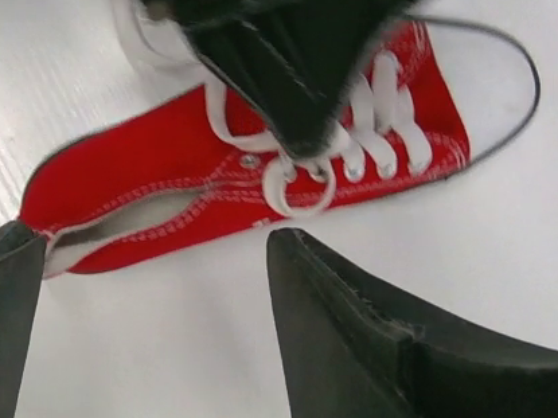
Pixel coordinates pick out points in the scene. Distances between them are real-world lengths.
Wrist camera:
I'd like to know the distance between pixel x=27, y=292 and pixel x=397, y=230. Tell me briefly.
Answer:
Best guess: 23 cm.
Please compute the straight-line distance between pixel x=36, y=132 and pixel x=139, y=196. Answer in a sentence.
Answer:
I'd say 7 cm.
Depth to pixel x=36, y=132, please. Tell me briefly.
Answer:
Roughly 28 cm from the viewpoint.
Which is at less depth: pixel x=420, y=26 or pixel x=27, y=292? Answer in a sentence.
Answer:
The nearer one is pixel x=27, y=292.
pixel x=397, y=230 further from lens than pixel x=352, y=174
Answer:
Yes.
